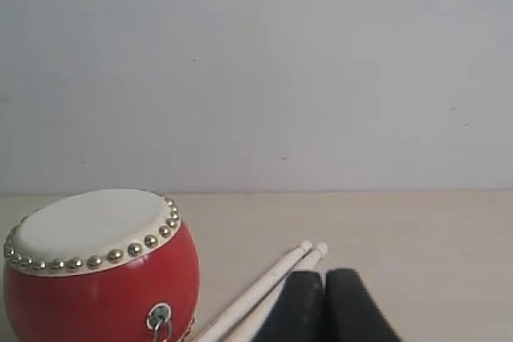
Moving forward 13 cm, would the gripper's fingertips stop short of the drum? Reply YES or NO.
YES

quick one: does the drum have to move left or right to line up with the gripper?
Right

